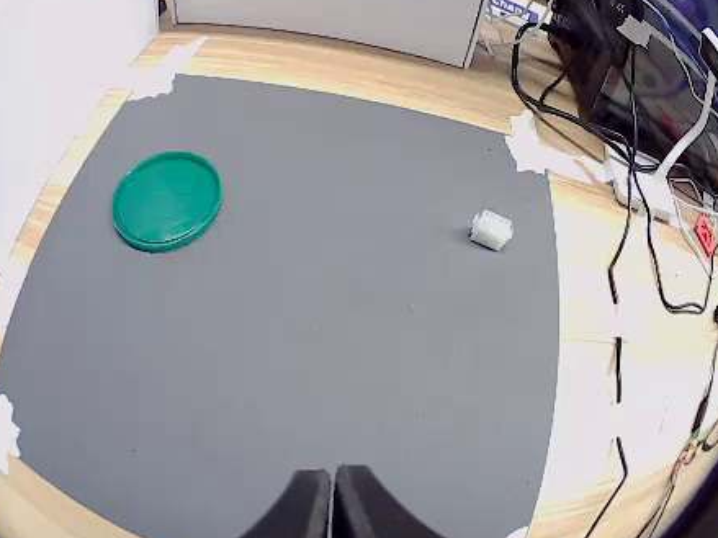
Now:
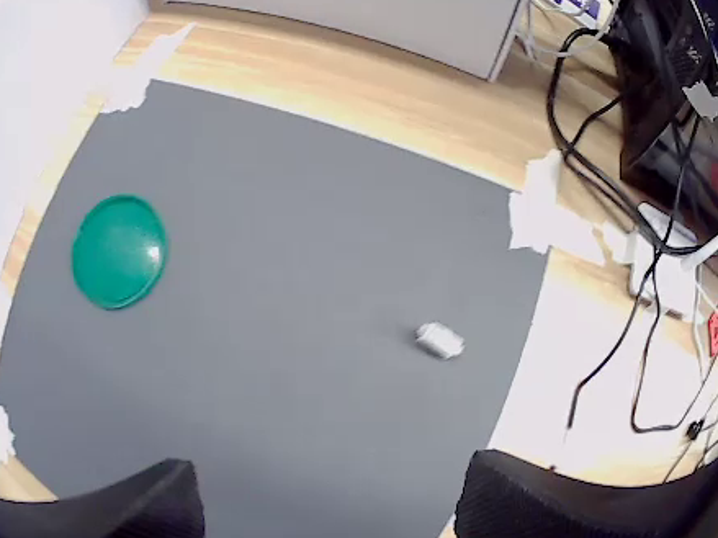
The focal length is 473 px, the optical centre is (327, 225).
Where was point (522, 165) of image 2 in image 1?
[506, 119]
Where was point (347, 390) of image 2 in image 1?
[425, 285]
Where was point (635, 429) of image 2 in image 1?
[669, 306]
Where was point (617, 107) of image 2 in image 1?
[565, 80]
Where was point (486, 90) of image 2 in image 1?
[463, 75]
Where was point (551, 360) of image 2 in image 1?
[579, 248]
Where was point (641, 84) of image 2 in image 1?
[582, 52]
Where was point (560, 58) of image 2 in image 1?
[516, 44]
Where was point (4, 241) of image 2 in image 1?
[21, 209]
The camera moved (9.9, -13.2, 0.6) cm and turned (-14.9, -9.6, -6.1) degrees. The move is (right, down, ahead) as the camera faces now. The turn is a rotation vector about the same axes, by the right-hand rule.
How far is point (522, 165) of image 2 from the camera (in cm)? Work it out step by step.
Match in image 1: (506, 119)
Lens distortion: too large to triangulate
Depth ≈ 33.0 cm
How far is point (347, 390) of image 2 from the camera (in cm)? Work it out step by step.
Match in image 1: (425, 285)
Lens distortion: too large to triangulate
Depth ≈ 27.8 cm
